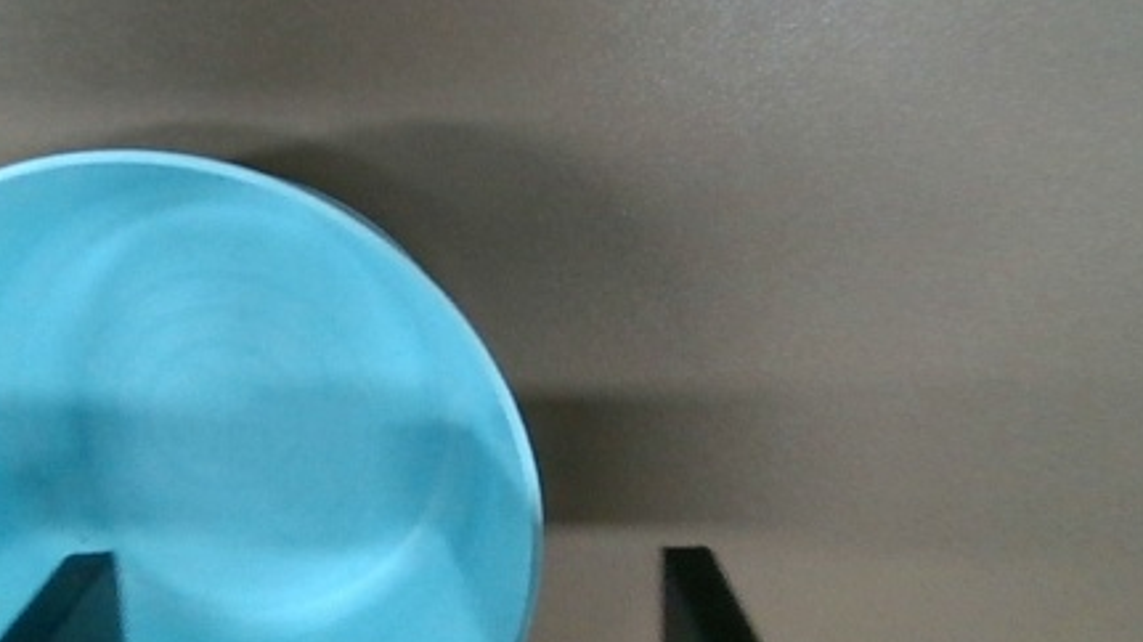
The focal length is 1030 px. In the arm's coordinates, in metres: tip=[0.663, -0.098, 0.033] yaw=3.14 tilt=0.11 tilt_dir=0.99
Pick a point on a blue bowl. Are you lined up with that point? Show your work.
Blue bowl: pixel (163, 359)
Going straight down, the gripper lands at: (415, 470)
Gap right in the picture ≈ -0.049 m
Gap up in the picture ≈ 0.023 m
Picture right, in the arm's axes = (cos(yaw), sin(yaw)) = (cos(3.14), sin(3.14)) = (-1.000, 0.002)
Picture up, in the arm's axes = (-sin(yaw), cos(yaw)) = (-0.002, -1.000)
Move = gap right * picture right + gap up * picture up = -0.049 * (-1.000, 0.002) + 0.023 * (-0.002, -1.000) = (0.049, -0.023) m
Goal = tip + move = (0.663, -0.098) + (0.049, -0.023) = (0.712, -0.121) m
Length of the move = sqrt(0.049^2 + (-0.023)^2) = 0.054 m
Lined up (within 0.02 m)? 0.054 >= 0.02, so no
